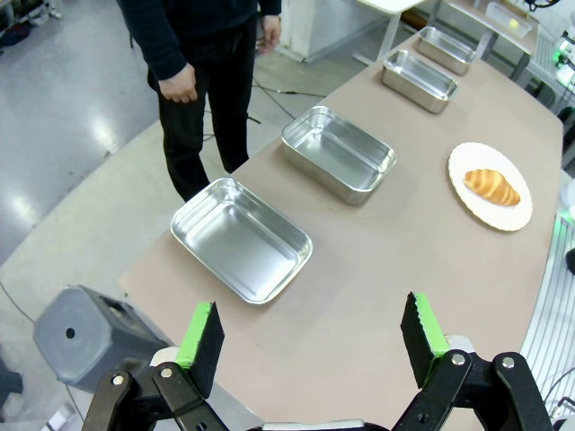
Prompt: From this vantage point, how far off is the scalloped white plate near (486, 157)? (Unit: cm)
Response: About 63.4 centimeters.

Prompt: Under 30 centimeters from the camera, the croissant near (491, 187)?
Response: No.

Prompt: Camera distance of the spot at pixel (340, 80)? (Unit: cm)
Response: About 210.0 centimeters.

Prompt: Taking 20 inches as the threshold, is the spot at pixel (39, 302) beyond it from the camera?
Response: Yes.

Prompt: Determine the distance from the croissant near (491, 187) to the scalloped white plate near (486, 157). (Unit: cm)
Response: About 11.6 centimeters.

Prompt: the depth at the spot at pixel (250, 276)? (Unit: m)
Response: About 0.479 meters.

